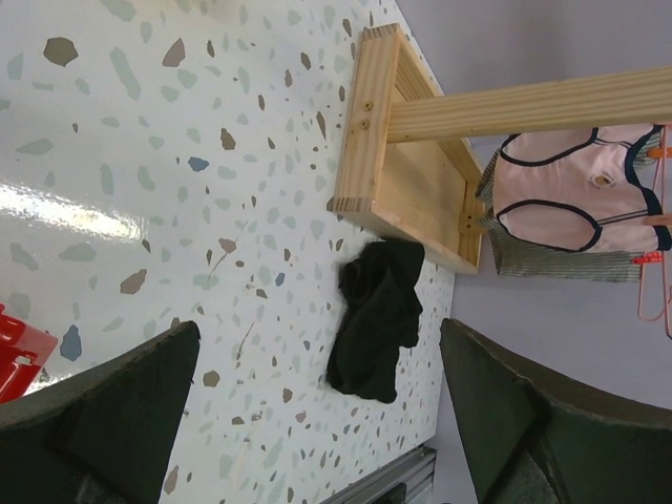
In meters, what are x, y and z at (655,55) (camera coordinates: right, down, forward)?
(0.489, -0.313, 0.633)

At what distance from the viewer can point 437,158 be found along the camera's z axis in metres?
0.792

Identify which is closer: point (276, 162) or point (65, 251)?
point (65, 251)

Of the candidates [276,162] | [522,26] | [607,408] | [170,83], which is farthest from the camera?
[522,26]

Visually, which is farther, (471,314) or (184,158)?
(471,314)

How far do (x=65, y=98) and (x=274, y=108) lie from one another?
189 millimetres

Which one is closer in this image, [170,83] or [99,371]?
[99,371]

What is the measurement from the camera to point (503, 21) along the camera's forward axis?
61.3 cm

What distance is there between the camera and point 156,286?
29.6cm

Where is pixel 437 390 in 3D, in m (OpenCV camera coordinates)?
(0.212, 0.303, 0.917)

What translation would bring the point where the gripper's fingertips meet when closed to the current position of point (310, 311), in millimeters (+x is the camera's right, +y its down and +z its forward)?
(-29, 39, 318)

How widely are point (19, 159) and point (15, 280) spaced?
66mm

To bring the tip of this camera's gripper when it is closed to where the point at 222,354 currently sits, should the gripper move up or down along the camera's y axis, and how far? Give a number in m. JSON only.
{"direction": "down", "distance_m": 0.062}

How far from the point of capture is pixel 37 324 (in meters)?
0.232

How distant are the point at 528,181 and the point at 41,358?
66.7 centimetres

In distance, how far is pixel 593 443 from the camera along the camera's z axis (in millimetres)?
61

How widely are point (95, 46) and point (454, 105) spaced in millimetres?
345

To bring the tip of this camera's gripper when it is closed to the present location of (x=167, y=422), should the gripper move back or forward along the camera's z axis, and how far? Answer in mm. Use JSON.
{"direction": "back", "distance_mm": 31}

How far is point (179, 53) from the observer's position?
29.8 cm

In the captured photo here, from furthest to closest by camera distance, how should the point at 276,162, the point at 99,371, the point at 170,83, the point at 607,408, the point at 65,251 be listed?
the point at 276,162, the point at 170,83, the point at 65,251, the point at 99,371, the point at 607,408

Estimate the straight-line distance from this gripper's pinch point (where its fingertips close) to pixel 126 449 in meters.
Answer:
0.072

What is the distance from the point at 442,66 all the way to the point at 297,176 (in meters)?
0.466

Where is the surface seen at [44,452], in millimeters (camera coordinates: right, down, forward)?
(-50, 33, 68)

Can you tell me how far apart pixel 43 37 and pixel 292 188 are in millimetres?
235

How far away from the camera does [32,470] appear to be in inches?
2.57

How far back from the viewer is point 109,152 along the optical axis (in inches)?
10.23

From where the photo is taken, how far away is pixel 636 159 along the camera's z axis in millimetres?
628
